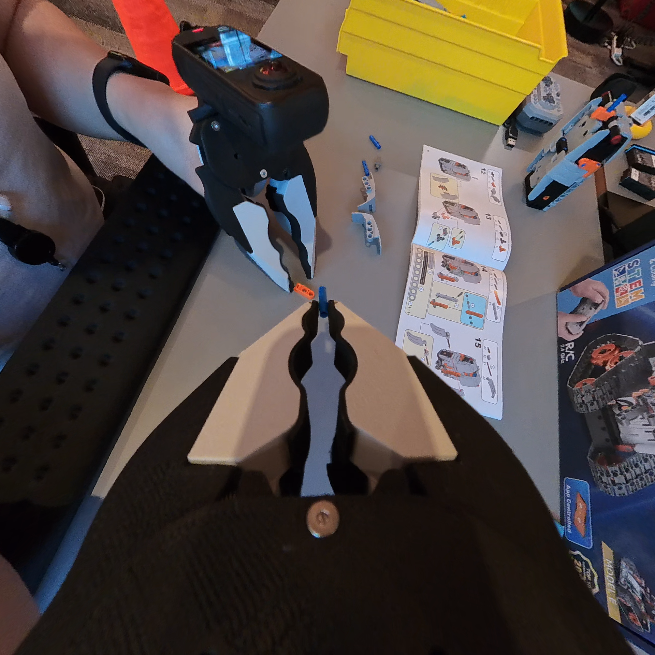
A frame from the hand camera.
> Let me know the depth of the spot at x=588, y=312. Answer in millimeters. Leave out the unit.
303
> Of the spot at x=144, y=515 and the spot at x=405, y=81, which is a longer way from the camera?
spot at x=405, y=81
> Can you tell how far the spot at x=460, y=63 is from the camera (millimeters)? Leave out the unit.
382
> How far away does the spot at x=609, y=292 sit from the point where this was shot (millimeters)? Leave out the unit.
287
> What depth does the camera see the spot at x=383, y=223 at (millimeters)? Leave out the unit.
349
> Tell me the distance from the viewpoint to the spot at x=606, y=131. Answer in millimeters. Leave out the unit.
298
